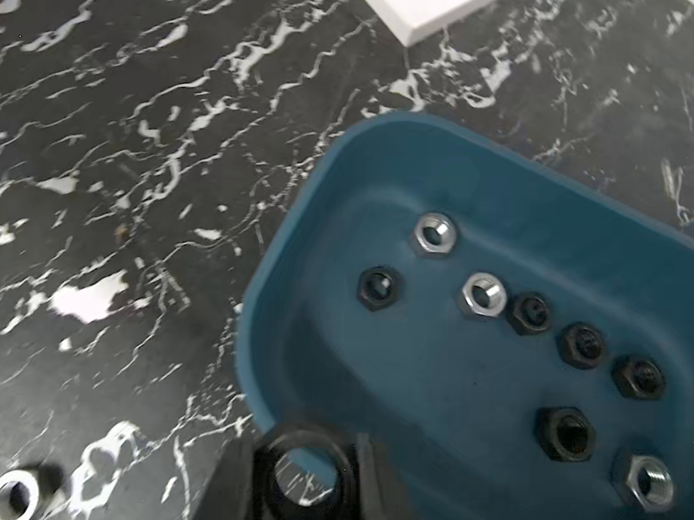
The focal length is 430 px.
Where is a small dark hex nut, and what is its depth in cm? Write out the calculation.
Position in the image: (562, 426)
Opposite edges: (536, 434), (595, 434)
Size in the image = 595 - 536 = 59 px
True size: about 2.9 cm
Distance from the camera = focal length * true size / size in the image = 430 * 2.9 / 59 = 21.1 cm
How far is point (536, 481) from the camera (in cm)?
21.8
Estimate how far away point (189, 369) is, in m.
0.233
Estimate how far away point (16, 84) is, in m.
0.296
